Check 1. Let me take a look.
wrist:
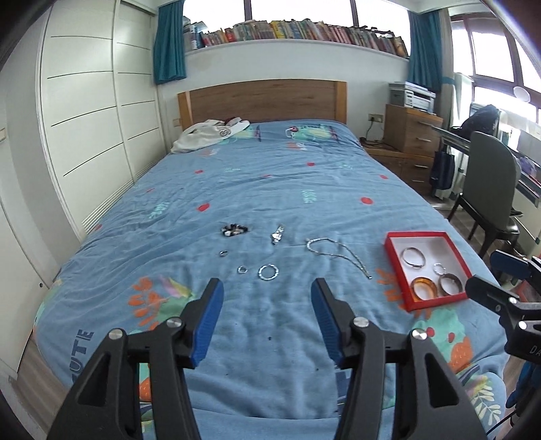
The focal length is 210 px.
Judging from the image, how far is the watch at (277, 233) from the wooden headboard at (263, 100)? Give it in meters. 1.580 m.
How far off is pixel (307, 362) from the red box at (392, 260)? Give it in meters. 0.299 m.
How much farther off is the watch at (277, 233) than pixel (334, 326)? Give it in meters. 0.454 m.
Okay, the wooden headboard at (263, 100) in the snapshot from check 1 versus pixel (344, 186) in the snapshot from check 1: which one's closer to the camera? Pixel (344, 186) in the snapshot from check 1.
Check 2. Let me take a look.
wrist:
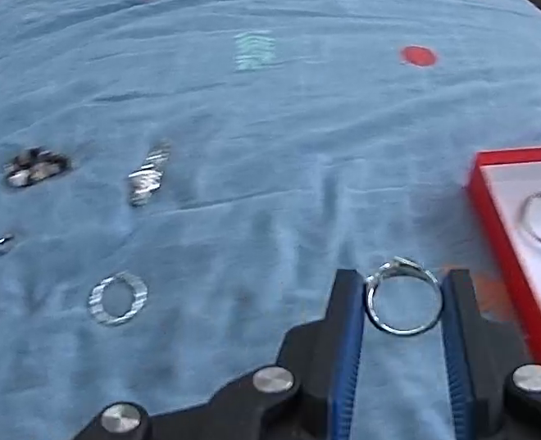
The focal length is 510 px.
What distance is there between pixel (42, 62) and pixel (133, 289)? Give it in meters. 0.365 m.
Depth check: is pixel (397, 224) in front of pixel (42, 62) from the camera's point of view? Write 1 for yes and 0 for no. 1
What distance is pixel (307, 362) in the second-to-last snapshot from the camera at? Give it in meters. 0.274 m.
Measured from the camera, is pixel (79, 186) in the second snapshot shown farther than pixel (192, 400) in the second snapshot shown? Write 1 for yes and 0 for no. 1
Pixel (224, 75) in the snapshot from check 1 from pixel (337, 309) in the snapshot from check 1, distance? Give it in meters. 2.075 m.
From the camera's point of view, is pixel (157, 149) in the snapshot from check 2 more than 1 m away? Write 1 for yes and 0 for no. 0
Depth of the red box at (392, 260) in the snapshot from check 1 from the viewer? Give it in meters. 0.416 m.
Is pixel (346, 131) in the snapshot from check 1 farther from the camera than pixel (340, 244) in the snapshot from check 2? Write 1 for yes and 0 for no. 1
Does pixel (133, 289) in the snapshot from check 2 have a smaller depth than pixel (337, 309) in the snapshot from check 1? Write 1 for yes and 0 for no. 0
